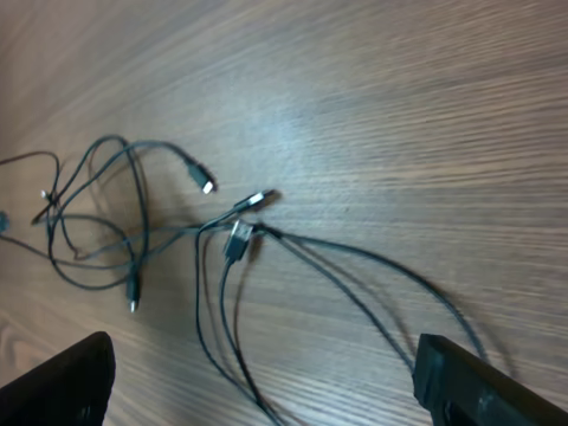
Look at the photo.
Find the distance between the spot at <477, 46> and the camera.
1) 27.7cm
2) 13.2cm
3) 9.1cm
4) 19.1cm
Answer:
4
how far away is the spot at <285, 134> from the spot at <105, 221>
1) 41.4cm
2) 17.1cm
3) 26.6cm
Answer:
3
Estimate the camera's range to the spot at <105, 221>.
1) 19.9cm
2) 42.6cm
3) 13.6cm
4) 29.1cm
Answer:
2
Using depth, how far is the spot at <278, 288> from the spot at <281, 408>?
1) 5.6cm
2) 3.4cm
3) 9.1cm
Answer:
3
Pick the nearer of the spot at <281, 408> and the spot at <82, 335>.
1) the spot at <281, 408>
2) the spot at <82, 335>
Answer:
1
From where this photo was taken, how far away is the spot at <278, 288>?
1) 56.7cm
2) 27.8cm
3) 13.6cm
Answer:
2
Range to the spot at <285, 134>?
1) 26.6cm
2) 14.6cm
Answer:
1
